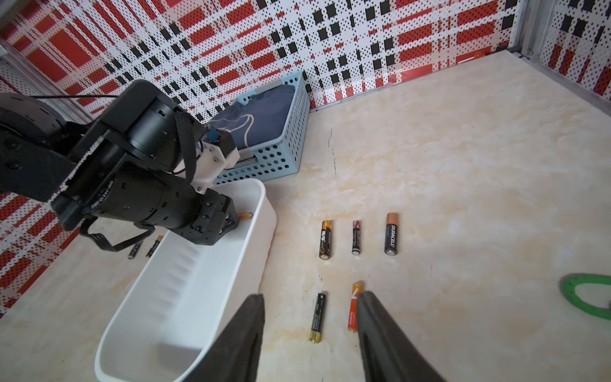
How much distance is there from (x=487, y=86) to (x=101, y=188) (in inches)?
22.39

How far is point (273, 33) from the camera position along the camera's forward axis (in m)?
0.519

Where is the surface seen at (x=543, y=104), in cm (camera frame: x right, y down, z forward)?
(34.6, -11.4, 31.3)

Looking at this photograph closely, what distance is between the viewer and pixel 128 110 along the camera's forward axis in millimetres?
194

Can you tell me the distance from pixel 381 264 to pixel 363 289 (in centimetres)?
3.4

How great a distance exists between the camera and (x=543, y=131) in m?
0.284

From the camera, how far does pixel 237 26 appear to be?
1.688 ft

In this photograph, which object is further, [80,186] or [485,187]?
[485,187]

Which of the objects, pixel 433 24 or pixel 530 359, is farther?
pixel 433 24

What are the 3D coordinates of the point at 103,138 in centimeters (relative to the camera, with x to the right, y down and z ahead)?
(-18.8, -4.3, 19.7)

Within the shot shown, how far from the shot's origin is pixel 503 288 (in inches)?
7.68

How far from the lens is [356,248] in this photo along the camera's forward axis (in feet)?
0.860

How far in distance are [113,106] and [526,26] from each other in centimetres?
70.0

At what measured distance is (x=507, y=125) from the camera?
0.311 metres

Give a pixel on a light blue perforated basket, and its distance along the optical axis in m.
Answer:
(290, 132), 0.405 m

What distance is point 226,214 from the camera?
0.312 m

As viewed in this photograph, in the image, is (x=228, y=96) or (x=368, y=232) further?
(x=228, y=96)

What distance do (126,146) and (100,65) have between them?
647mm
